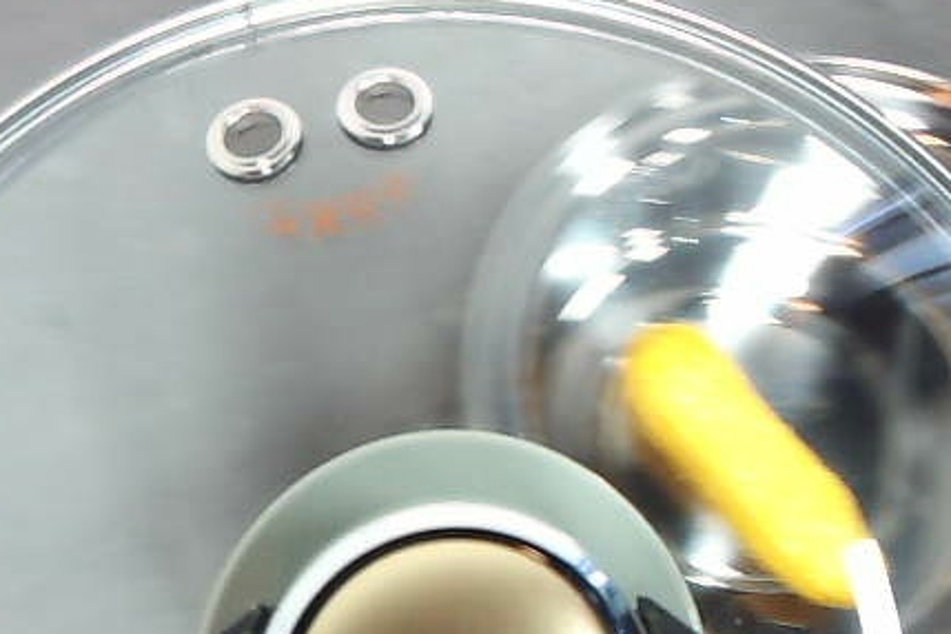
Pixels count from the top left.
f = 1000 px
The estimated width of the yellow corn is 43 mm.
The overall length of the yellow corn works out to 120 mm.
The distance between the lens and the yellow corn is 381 mm.
